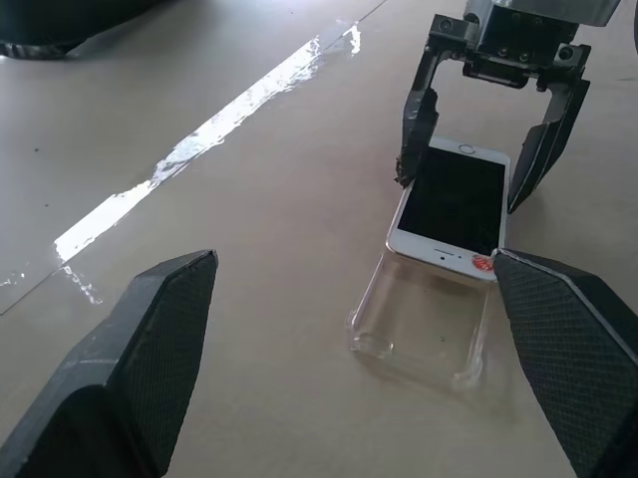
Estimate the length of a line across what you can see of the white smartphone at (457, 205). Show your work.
Actual size ~ 5.5 cm
Edge pixels: (406, 189), (505, 221)
Apparent size = sqrt((505 - 406)**2 + (221 - 189)**2) = 104 px
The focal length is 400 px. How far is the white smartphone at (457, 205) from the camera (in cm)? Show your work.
Depth = focal length * actual size / apparent size = 400 * 5.5 / 104 = 21.2 cm
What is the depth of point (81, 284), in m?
0.197
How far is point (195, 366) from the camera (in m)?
0.085
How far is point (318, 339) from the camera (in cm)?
18.1
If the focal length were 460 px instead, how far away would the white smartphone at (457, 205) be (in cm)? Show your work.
Depth = focal length * actual size / apparent size = 460 * 5.5 / 104 = 24.3 cm
